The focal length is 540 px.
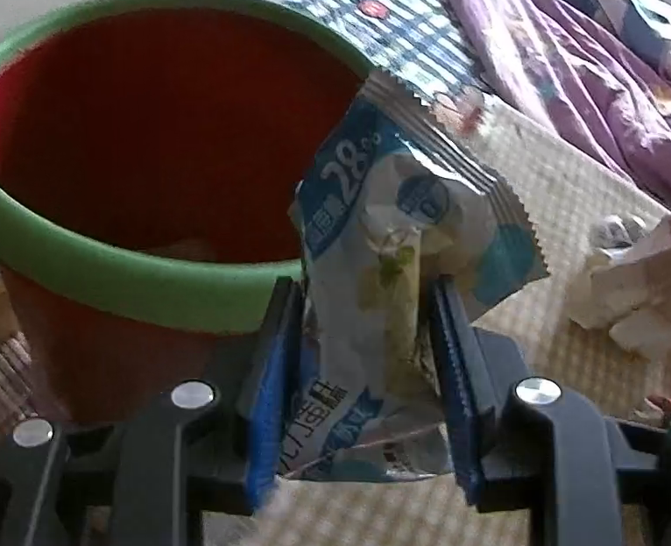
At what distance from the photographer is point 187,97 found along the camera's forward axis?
340mm

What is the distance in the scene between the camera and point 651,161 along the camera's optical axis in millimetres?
960

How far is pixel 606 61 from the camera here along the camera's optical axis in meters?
1.278

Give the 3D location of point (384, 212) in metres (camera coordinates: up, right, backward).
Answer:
(0.013, 0.010, -0.115)

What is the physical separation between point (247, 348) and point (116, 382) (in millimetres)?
166

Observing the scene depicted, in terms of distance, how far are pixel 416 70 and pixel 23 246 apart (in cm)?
100.6

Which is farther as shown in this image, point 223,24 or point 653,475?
point 223,24

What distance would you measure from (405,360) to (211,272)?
8.1cm

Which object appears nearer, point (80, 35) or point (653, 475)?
point (653, 475)

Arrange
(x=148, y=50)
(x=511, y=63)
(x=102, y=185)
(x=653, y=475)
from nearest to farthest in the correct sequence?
(x=653, y=475), (x=148, y=50), (x=102, y=185), (x=511, y=63)

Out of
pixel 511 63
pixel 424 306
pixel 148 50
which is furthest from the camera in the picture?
pixel 511 63

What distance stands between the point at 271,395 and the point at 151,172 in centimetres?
31.0

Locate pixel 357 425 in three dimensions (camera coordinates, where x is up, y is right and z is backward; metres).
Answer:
(-0.031, 0.004, -0.107)

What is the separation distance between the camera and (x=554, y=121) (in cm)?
104.5

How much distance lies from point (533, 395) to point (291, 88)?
292 mm

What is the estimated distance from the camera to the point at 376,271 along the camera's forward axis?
11.1 cm

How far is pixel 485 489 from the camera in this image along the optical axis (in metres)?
0.070

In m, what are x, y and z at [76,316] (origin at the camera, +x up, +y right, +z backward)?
(-0.021, -0.102, -0.197)

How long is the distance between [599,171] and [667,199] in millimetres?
699

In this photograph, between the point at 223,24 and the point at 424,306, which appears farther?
the point at 223,24

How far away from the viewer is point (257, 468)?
78mm

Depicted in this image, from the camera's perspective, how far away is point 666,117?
119.0 cm

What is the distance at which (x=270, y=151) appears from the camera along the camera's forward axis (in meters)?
0.358
